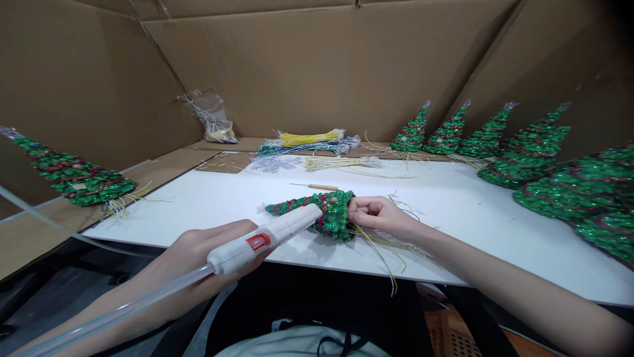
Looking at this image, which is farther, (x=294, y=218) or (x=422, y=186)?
(x=422, y=186)

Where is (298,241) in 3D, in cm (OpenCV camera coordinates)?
(-2.9, 13.5, 25.6)

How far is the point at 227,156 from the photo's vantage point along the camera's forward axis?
522 mm

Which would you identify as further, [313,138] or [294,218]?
[313,138]

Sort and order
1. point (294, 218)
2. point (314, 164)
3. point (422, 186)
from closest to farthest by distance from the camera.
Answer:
point (294, 218)
point (422, 186)
point (314, 164)

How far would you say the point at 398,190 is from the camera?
0.36 m

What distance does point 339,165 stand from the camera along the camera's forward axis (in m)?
0.47

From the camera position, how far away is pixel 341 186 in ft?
1.22

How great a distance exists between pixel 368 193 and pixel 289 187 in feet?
0.60

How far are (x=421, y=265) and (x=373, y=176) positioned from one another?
26.5cm

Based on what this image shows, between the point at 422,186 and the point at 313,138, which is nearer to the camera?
the point at 422,186

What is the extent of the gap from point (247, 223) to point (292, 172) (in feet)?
0.96

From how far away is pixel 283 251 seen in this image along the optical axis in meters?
0.24

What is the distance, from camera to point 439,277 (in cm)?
20.6

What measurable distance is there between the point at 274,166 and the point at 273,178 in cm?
7.7

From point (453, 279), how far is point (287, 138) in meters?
0.59

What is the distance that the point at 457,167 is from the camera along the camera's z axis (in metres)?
0.45

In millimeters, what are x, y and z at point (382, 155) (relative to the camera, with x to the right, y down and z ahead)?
(225, -106, 517)

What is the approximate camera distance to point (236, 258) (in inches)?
3.75

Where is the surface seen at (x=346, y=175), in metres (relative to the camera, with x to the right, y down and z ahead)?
(0.085, -0.014, 0.420)

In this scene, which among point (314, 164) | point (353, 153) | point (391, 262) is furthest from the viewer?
point (353, 153)

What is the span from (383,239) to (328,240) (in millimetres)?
88

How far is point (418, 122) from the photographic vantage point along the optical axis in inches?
19.19
